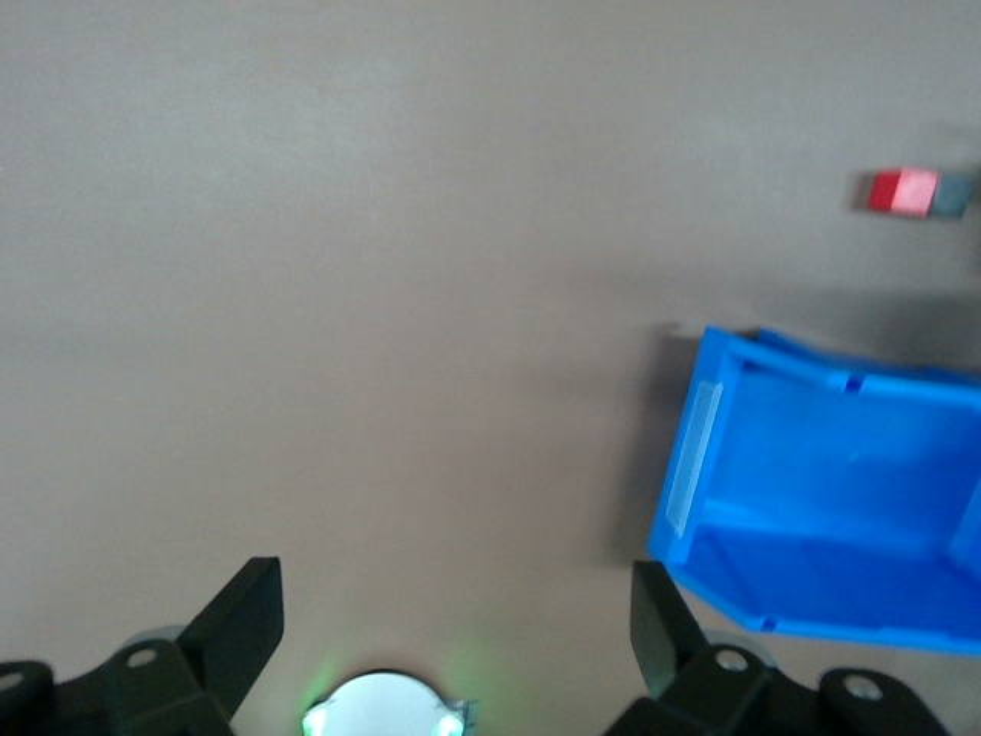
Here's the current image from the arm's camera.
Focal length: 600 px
- Find a blue bin and give the pixel.
- (688, 476)
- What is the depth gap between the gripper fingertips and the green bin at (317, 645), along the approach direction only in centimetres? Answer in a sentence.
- No green bin in view, so I can't say.
